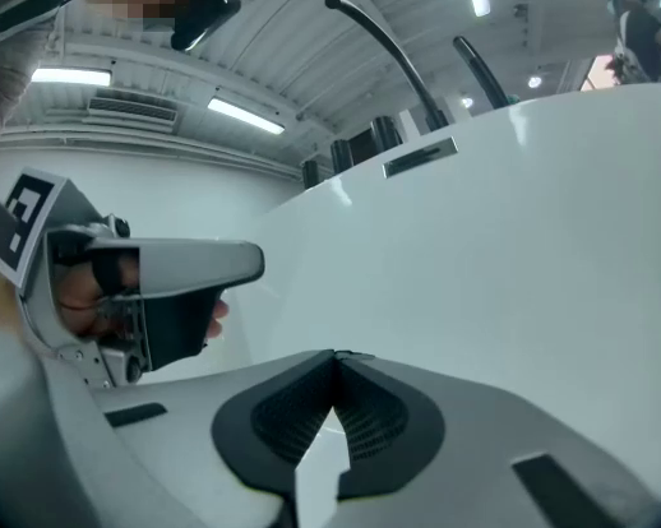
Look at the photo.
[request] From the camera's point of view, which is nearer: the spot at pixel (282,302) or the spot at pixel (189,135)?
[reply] spot at pixel (282,302)
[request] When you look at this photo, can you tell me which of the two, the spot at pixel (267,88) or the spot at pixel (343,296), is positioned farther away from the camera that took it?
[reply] spot at pixel (267,88)
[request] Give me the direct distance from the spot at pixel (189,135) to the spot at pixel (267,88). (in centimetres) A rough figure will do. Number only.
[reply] 158
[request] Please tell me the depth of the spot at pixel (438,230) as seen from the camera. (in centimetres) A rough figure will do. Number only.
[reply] 23
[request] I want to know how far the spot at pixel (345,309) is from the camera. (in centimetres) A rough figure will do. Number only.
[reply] 34
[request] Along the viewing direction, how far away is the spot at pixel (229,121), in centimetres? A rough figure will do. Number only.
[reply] 239
